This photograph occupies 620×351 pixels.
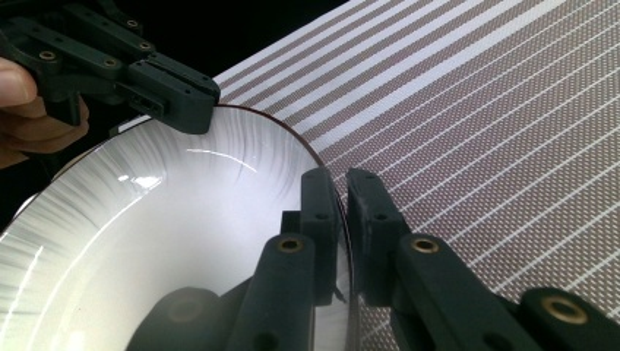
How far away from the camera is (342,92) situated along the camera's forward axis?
0.227 m

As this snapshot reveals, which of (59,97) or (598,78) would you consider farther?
(598,78)

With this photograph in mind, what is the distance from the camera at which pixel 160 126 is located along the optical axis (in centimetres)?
17.8

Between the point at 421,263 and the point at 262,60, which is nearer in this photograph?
the point at 421,263

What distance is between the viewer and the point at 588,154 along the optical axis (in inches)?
5.81

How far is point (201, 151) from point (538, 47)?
0.708 ft

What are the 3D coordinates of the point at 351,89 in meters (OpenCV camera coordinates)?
(0.030, -0.060, 0.226)

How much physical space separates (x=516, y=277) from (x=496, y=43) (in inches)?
6.32

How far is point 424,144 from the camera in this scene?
0.587ft

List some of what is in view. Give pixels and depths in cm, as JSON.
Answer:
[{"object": "plate", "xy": [168, 234], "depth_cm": 17.7}]

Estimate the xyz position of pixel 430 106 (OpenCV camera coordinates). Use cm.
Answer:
(7.5, -4.2, 19.5)

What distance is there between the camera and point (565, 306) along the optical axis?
5.3 cm

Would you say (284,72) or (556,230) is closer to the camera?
(556,230)

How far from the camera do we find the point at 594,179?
0.140 m

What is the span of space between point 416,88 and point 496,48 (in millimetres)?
60

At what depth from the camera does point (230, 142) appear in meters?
0.170

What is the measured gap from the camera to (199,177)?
0.582 feet

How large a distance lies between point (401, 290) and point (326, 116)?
0.160 metres
